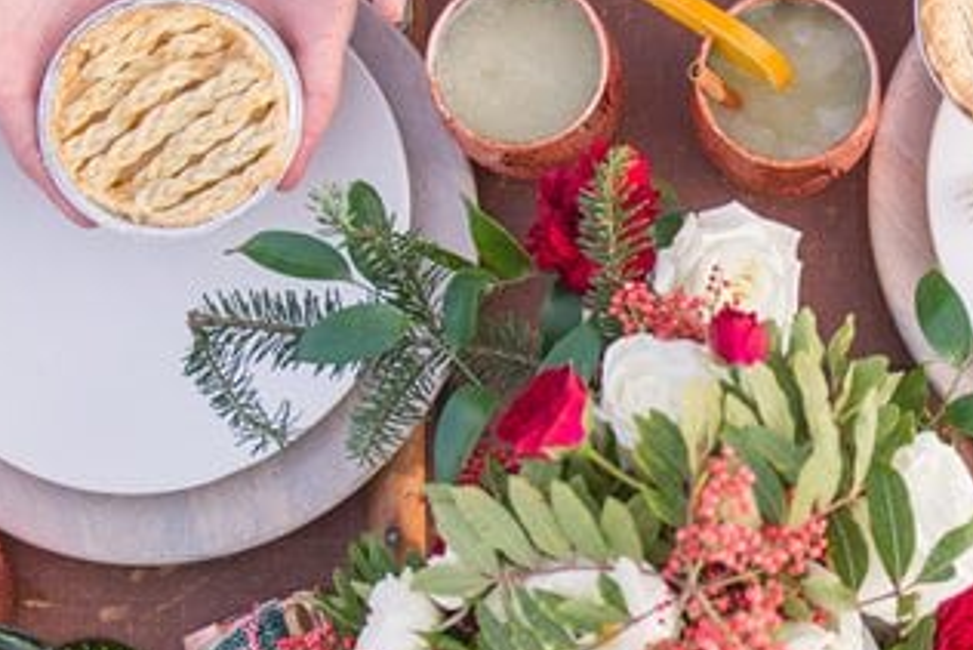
Q: i need the depth for the white plate @ (87,306)
Use mm.
A: Looks like 999 mm.
